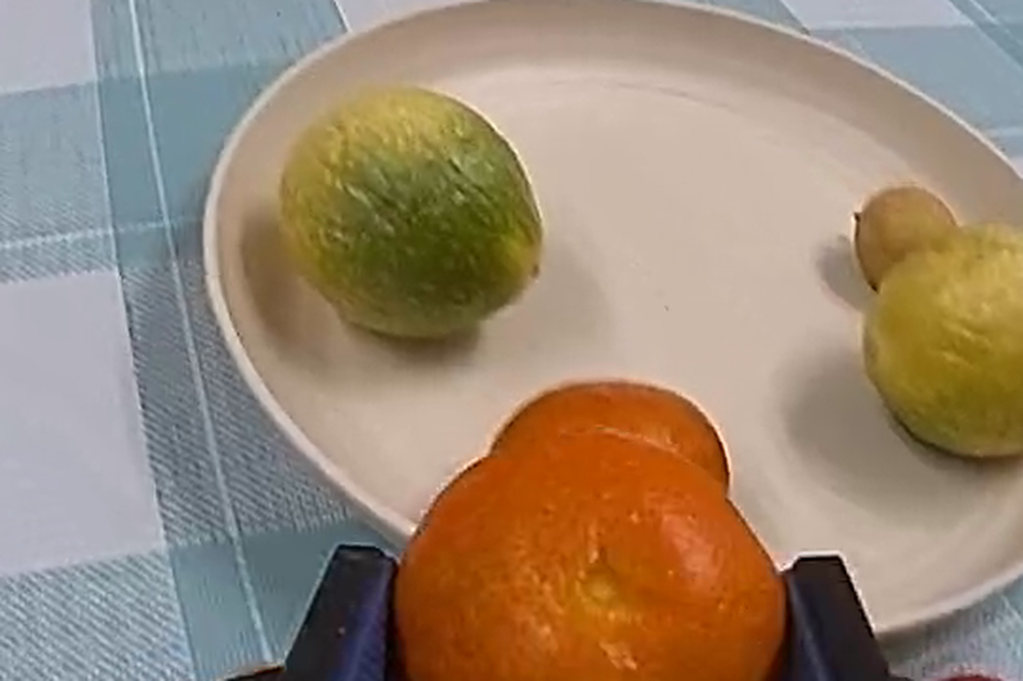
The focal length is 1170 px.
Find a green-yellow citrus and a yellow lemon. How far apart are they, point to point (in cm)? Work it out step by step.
Green-yellow citrus: at (412, 217), depth ≈ 26.5 cm
Yellow lemon: at (985, 340), depth ≈ 26.7 cm
Offset across the image ≈ 13.8 cm
Depth offset = 26.7 - 26.5 = 0.2 cm
Straight-line distance = √(offset across the image² + depth offset²) = √(13.8² + 0.2²) = 13.8 cm
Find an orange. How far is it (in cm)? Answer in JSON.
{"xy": [593, 653], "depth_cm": 9.8}
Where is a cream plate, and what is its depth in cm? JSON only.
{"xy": [716, 99], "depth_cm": 40.0}
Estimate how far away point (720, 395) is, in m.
0.304
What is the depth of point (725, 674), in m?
0.102
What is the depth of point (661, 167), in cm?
37.1
